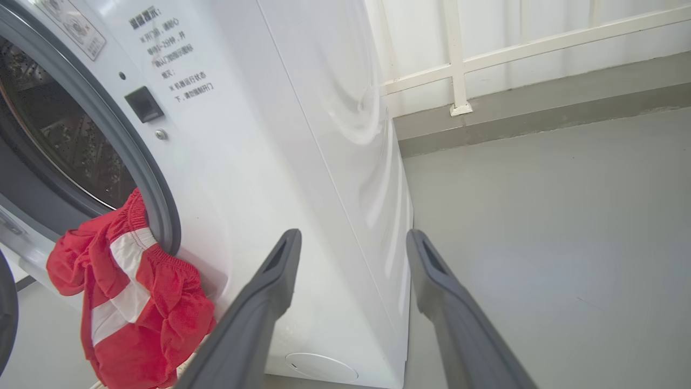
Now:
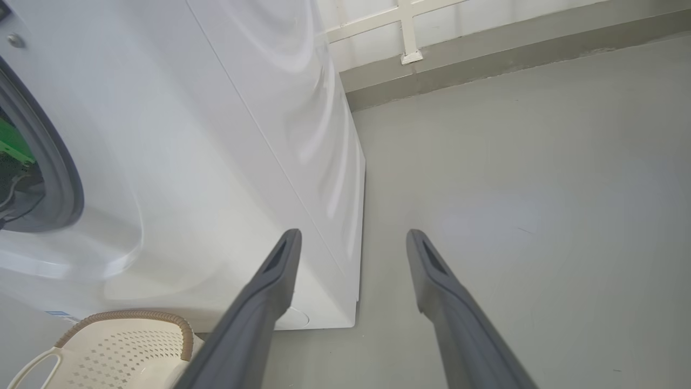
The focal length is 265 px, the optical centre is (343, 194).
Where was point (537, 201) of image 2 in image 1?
[600, 271]
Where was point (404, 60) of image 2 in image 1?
[453, 112]
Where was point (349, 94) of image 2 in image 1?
[400, 142]
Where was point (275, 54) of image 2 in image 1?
[353, 132]
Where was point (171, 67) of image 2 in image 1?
[293, 167]
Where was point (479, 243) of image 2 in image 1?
[536, 312]
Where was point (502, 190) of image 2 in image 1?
[560, 256]
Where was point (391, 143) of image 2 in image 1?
[438, 193]
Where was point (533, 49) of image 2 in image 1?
[589, 106]
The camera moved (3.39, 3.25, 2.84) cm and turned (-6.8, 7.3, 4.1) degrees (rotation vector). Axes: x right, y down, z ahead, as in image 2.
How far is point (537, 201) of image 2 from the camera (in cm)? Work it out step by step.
Match in image 1: (600, 271)
Lens distortion: too large to triangulate
Depth by eye ≈ 44.2 cm
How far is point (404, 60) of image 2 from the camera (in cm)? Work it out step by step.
Match in image 1: (453, 112)
Lens distortion: small
Corrected for the turn = (453, 112) rotated by (6.8, -7.3, -4.1) degrees = (412, 74)
Parallax in y = 74 - 60 = 14 px
Pixels from centre = 74 - 194 = -120 px
Depth = (focal length * move down - pixels from centre * move ahead) / parallax = (265 * 3.25 - (-120) * 2.84) / 14 = (861.25 - (-340.8)) / 14 = 1202.05 / 14 = 85.9 cm
